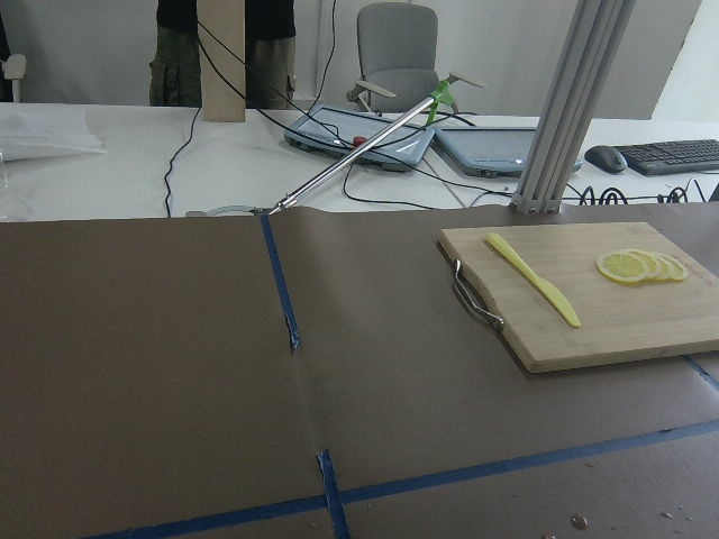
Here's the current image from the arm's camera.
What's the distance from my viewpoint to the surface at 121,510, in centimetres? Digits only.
34.6
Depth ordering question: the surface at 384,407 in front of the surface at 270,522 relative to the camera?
no
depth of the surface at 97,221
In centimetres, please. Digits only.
61.5
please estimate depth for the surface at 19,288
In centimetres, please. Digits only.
50.7
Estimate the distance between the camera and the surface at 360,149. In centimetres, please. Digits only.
102.3
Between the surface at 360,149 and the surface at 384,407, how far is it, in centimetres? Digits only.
67.9
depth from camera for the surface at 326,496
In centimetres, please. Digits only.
37.2
